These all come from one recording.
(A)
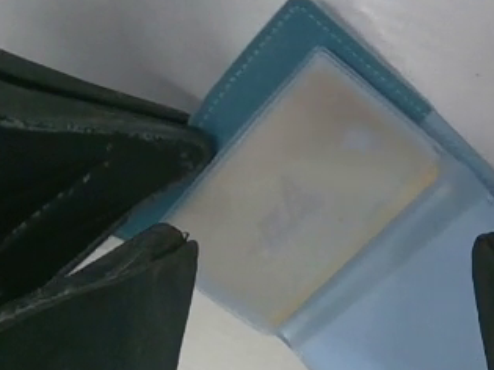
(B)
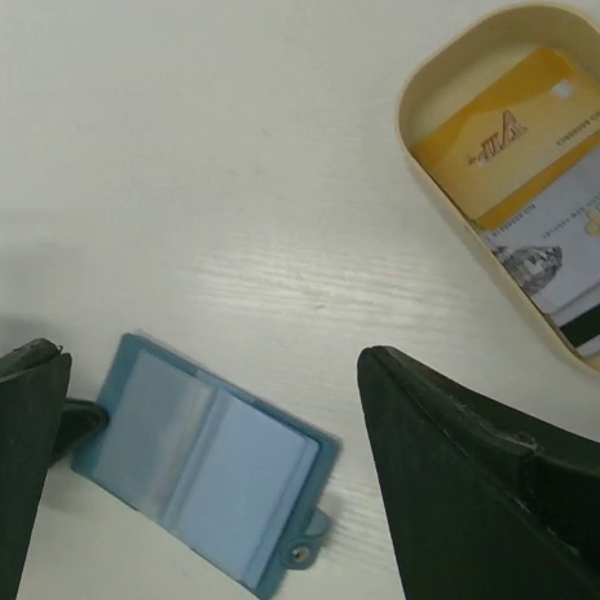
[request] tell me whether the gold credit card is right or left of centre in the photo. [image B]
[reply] right
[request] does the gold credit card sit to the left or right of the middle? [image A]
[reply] right
